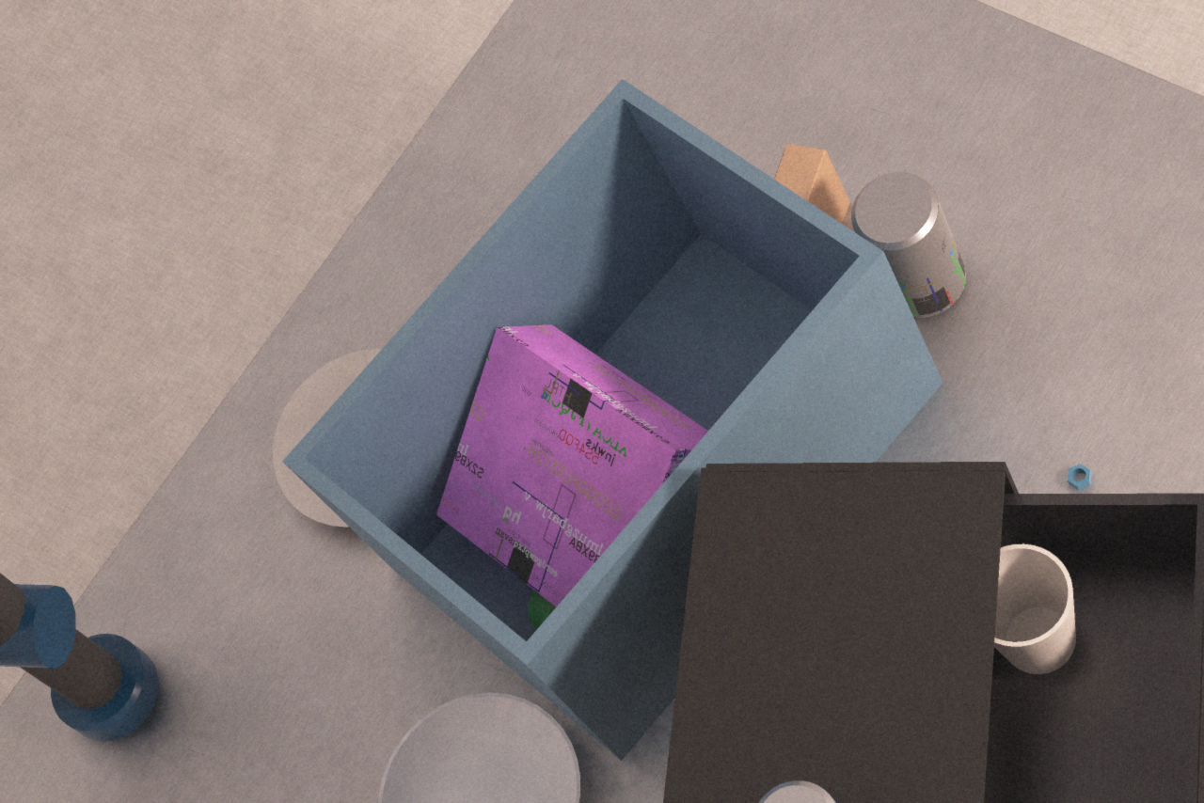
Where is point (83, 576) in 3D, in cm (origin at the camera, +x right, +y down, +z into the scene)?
(-58.9, 19.9, 305.2)

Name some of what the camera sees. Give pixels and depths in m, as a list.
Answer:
- nut (1075,471): 1.996 m
- can (911,240): 1.987 m

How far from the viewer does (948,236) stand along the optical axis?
6.657 ft

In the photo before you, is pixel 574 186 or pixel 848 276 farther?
pixel 574 186

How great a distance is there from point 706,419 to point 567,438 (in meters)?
0.161

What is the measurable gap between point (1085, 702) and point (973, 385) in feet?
1.109

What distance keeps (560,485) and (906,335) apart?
279 millimetres

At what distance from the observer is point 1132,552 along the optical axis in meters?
1.831

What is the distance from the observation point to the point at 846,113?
2.192 metres

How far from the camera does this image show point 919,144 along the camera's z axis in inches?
84.99

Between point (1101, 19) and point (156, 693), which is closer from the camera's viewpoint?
point (156, 693)

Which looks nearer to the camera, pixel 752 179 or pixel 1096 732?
pixel 1096 732

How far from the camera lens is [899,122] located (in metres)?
2.173

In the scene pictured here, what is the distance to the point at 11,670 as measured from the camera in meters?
3.029

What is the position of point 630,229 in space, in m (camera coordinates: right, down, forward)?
(0.022, -0.134, 2.102)

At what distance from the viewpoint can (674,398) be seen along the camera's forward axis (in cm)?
212.6

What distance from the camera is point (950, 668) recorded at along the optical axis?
1718mm

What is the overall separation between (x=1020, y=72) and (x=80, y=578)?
1370 mm
